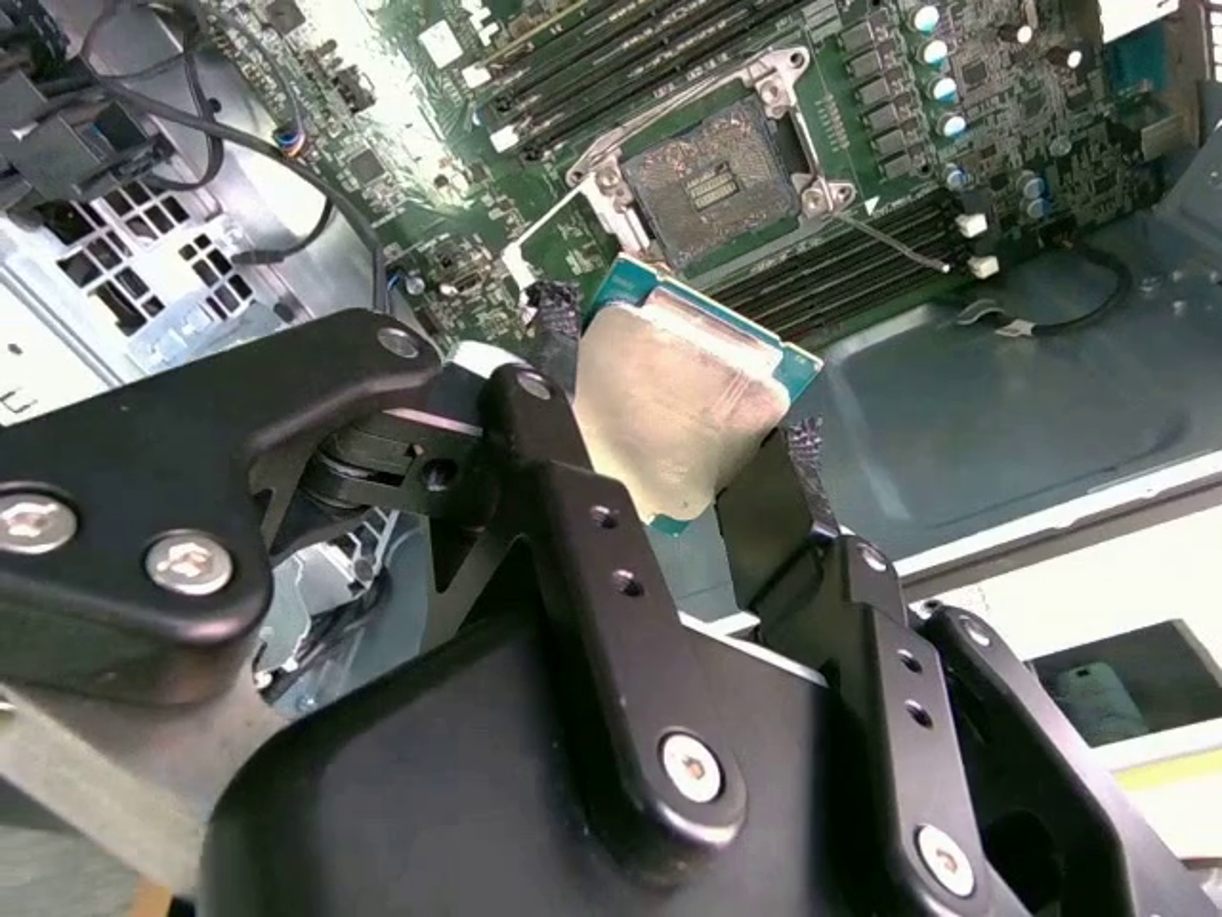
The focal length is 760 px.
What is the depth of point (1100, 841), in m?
0.083
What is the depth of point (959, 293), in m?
0.330
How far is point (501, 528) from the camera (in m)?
0.093
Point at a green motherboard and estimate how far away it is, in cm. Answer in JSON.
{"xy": [829, 163], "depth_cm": 30.1}
